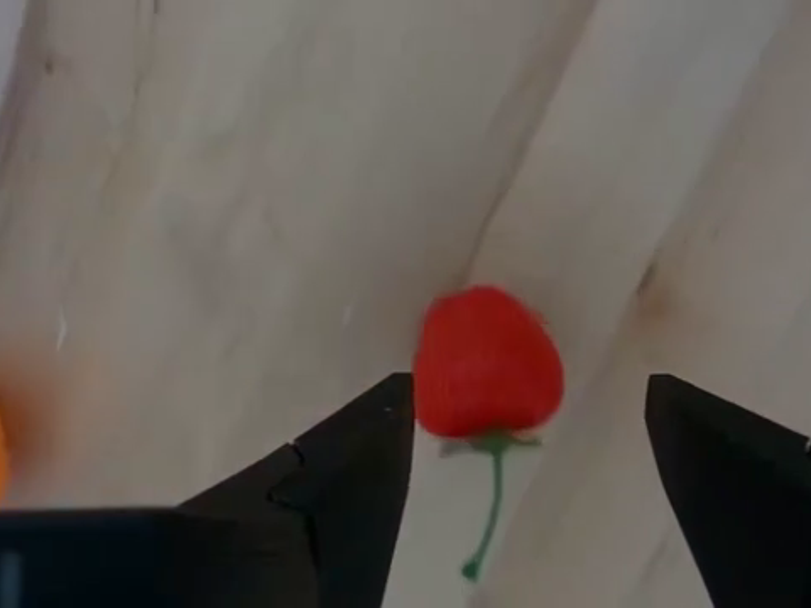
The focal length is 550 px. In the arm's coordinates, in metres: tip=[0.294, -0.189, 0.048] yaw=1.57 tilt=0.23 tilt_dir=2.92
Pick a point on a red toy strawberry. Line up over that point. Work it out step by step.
Red toy strawberry: at (487, 362)
Where the gripper would land: (517, 372)
Offset right in the image ≈ -0.008 m
Offset up in the image ≈ 0.003 m
Image right, in the arm's axes = (cos(yaw), sin(yaw)) = (cos(1.57), sin(1.57)) = (0.001, 1.000)
Image up, in the arm's axes = (-sin(yaw), cos(yaw)) = (-1.000, 0.001)
Move = offset right * image right + offset up * image up = -0.008 * (0.001, 1.000) + 0.003 * (-1.000, 0.001) = (-0.003, -0.008) m
New position = tip + move = (0.294, -0.189) + (-0.003, -0.008) = (0.291, -0.197) m
Length of the move = sqrt((-0.003)^2 + (-0.008)^2) = 0.009 m
Already lined up (within 0.02 m)? 0.009 < 0.02, so yes
